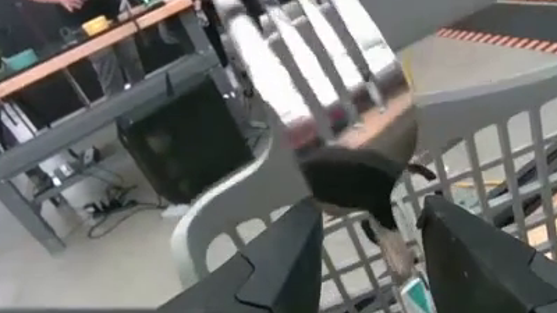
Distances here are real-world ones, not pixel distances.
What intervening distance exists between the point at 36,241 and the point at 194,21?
4.814 feet

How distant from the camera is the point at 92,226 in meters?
2.505

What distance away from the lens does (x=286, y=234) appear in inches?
3.17

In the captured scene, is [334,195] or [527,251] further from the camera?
[334,195]

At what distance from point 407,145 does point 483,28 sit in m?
2.693

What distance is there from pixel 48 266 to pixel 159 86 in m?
1.028

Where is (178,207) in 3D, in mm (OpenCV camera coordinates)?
(-464, 243, 2250)

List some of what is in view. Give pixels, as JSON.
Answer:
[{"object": "fork", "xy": [307, 63]}]

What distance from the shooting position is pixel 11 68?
2.196m

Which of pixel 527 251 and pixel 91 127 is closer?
pixel 527 251

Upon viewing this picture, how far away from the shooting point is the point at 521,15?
7.684ft

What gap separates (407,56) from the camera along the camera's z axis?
2.538 metres

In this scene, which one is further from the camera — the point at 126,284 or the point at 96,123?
the point at 96,123

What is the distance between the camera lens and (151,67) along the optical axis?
2.483 meters

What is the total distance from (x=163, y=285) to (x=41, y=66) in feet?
3.635

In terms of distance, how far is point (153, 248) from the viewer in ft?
6.761

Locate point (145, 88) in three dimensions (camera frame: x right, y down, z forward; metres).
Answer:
(-0.609, -0.321, 2.189)

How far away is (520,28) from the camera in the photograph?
2229 mm
